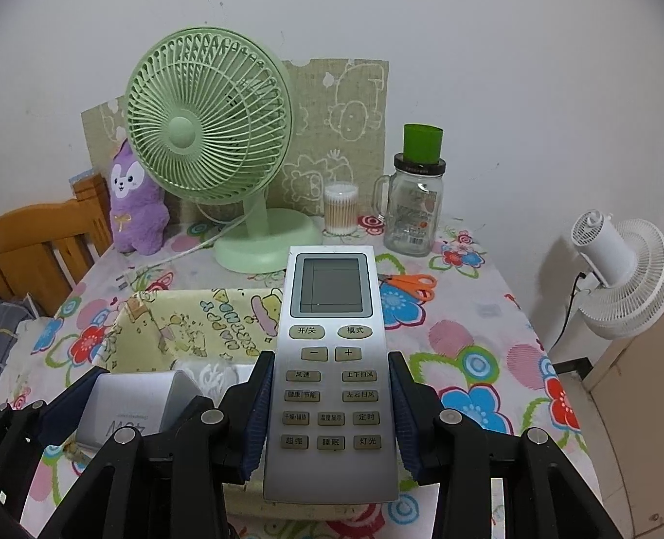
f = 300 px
The distance from the surface at (x=490, y=198) to the remote located at (x=330, y=370) is 22 inches.
In the real scene, the surface at (x=412, y=511) and the surface at (x=295, y=200) are separated by 20 inches, point to point.
Of the surface at (x=412, y=511) and the surface at (x=157, y=392), the more remote from the camera is the surface at (x=412, y=511).
Looking through the camera, the remote located at (x=330, y=370) is about 4 inches away.
For the surface at (x=411, y=283) versus the surface at (x=295, y=200), the deeper object is the surface at (x=295, y=200).
From the lens, the surface at (x=490, y=198) is about 21 inches away.
In camera coordinates, the surface at (x=522, y=247) has a depth of 24 inches.
The distance from the camera to the surface at (x=560, y=369) comes out to 38 inches.
